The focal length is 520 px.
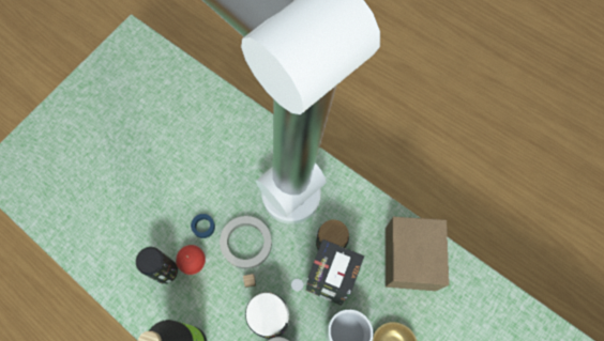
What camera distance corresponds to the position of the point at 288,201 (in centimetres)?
97.3

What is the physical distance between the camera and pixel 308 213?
106.4 cm

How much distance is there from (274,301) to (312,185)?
0.228 meters

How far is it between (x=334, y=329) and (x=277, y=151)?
43.2 centimetres

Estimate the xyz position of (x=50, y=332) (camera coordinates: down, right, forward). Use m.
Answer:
(0.528, -0.812, 1.599)

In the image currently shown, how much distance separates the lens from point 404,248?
981mm

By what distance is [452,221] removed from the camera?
1745 mm

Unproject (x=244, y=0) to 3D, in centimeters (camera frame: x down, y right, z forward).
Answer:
(-17.6, -5.9, 52.6)

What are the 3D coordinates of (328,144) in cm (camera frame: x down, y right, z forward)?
(-9.1, 9.0, 183.1)

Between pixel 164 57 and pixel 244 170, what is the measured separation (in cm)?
35.9

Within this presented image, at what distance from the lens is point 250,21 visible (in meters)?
0.524

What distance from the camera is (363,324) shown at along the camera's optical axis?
0.984m

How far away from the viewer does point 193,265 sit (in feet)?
3.304

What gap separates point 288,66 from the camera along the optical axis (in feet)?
1.537

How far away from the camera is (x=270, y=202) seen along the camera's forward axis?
1.048 meters
